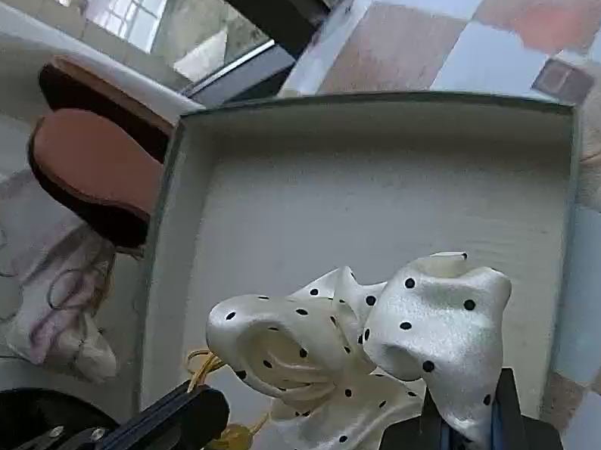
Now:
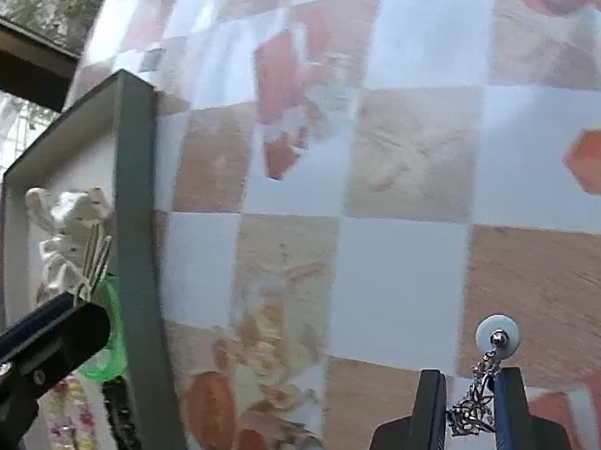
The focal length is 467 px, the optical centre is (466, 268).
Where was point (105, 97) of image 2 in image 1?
[489, 119]
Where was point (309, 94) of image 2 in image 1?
out of view
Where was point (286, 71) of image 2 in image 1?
out of view
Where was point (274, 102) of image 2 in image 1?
out of view
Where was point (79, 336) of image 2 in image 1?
moved
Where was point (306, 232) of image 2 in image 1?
out of view
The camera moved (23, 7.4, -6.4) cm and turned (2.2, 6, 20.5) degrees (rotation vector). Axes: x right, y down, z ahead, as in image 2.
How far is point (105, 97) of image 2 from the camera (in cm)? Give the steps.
In image 1: (489, 119)
Lens distortion: too large to triangulate
Depth by eye ≈ 24.3 cm
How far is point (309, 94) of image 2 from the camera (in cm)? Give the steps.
In image 1: out of view, so can't triangulate
Depth by eye ≈ 22.9 cm
